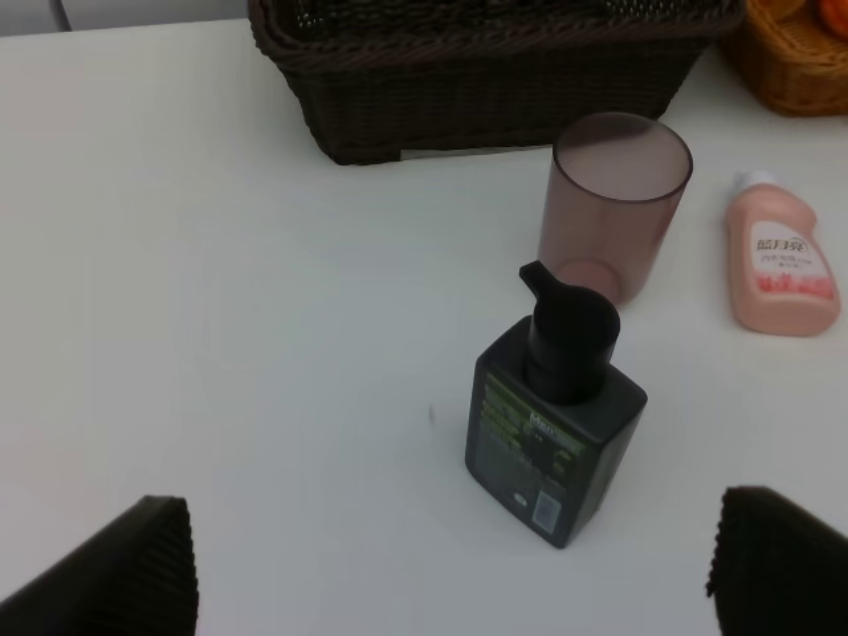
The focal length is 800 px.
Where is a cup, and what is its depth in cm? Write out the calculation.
Location: (616, 206)
Edge pixels: (549, 176), (667, 227)
Size in pixels = sqrt((667 - 549)^2 + (227 - 176)^2) = 129 px
Actual size ≈ 6.8 cm
Depth = focal length * actual size / size in pixels = 800 * 6.8 / 129 = 42.2 cm
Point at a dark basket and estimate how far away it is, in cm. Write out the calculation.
Location: (492, 78)
Edge pixels: (286, 82), (683, 82)
Size in pixels = 683 - 286 = 397 px
Actual size ≈ 26.1 cm
Depth = focal length * actual size / size in pixels = 800 * 26.1 / 397 = 52.6 cm
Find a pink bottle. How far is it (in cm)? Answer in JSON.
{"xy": [781, 257], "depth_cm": 47.3}
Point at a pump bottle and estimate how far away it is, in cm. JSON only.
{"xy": [557, 431], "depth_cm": 32.1}
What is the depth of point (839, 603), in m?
0.087
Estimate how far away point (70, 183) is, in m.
0.554
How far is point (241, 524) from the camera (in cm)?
40.4
